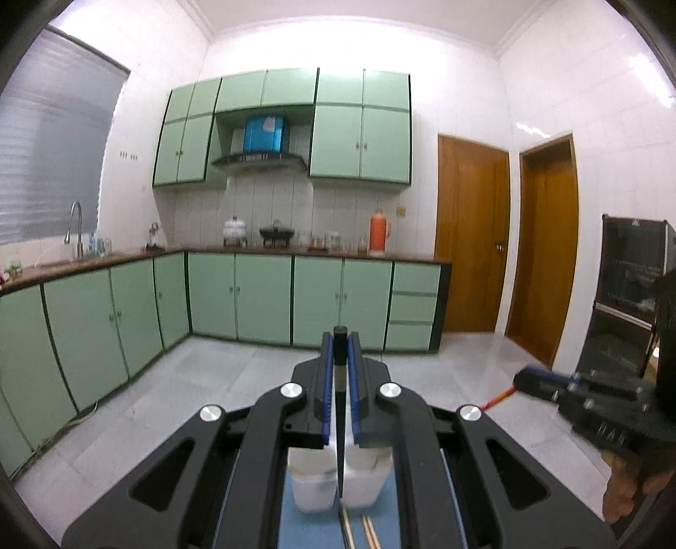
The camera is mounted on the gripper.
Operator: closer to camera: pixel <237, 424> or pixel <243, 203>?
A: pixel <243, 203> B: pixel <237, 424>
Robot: B
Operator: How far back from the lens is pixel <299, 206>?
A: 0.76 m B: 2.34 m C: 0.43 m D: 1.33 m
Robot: B
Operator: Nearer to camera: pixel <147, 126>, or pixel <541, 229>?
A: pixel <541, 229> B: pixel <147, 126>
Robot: B
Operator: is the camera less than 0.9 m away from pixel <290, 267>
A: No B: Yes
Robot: A
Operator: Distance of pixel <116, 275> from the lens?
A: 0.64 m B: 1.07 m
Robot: B
